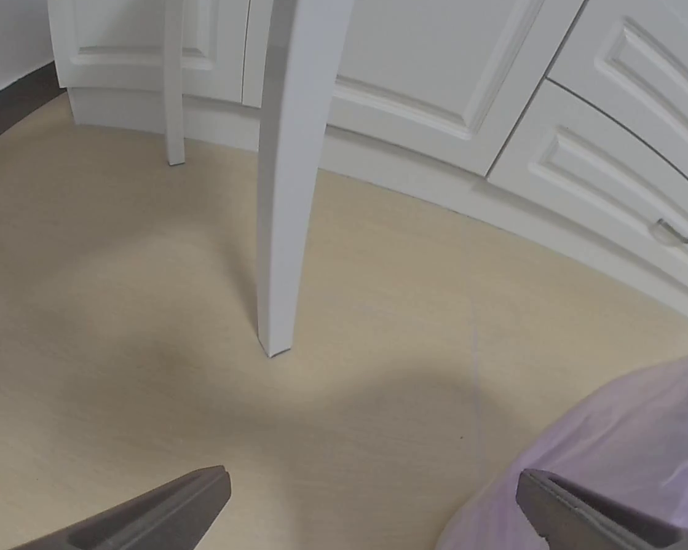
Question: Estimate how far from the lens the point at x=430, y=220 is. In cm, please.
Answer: 51.7 cm

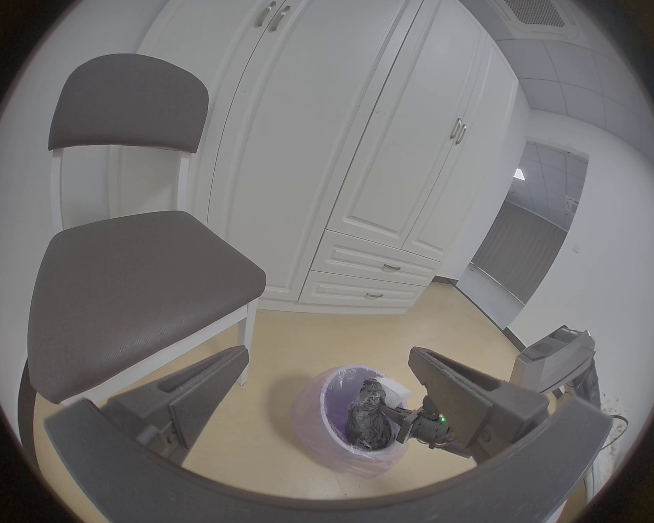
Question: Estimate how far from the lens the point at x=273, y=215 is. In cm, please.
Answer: 56.0 cm

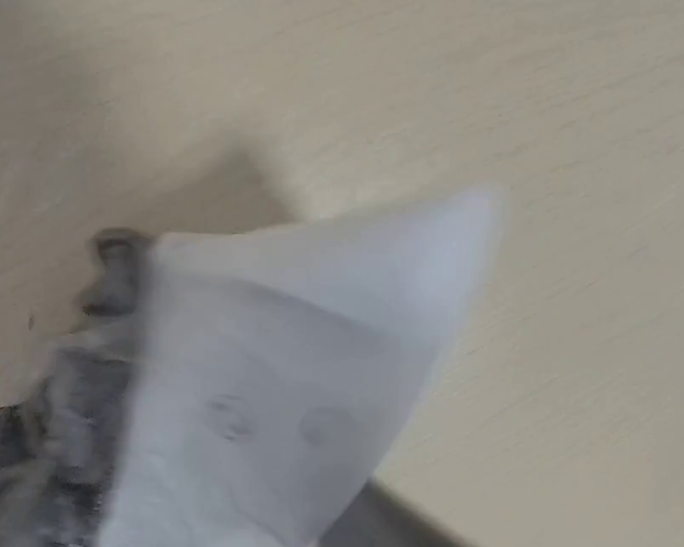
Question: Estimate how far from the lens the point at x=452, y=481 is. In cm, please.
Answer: 18.0 cm

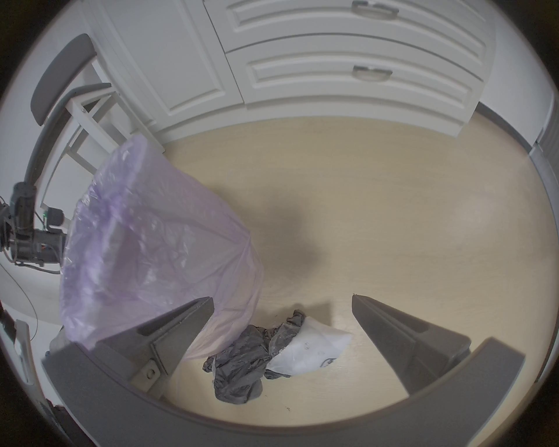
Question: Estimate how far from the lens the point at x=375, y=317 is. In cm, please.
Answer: 6.3 cm

